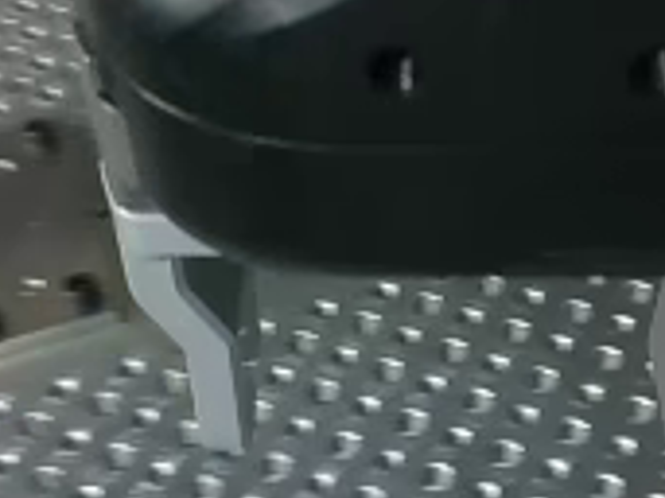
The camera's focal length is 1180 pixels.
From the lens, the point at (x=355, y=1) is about 7.5 centimetres away.
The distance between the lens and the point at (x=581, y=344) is 34.2 centimetres.
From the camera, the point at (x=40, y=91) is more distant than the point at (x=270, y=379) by 10.3 centimetres.
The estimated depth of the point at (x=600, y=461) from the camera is 31.3 centimetres.
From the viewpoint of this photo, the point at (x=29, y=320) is 36.0 centimetres away.
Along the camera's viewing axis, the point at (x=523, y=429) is 32.2 centimetres out.
